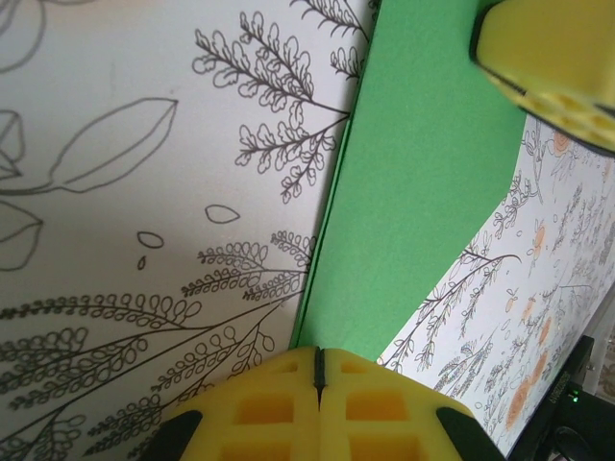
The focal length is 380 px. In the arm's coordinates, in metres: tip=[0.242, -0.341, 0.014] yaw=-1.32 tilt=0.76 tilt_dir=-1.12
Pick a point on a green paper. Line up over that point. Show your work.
Green paper: pixel (428, 157)
Spot straight below the gripper: (311, 363)
Gap right in the picture: about 0.045 m
Gap up in the picture: about 0.047 m
Picture right, in the arm's axes = (cos(yaw), sin(yaw)) = (cos(-1.32), sin(-1.32)) = (0.248, -0.969)
Picture up, in the arm's axes = (-sin(yaw), cos(yaw)) = (0.969, 0.248)
Move = gap right * picture right + gap up * picture up = 0.045 * (0.248, -0.969) + 0.047 * (0.969, 0.248) = (0.057, -0.032) m
New position = tip + move = (0.242, -0.341) + (0.057, -0.032) = (0.299, -0.373) m
Length of the move = sqrt(0.057^2 + (-0.032)^2) = 0.065 m
Already lined up (within 0.02 m)? 0.065 >= 0.02, so no
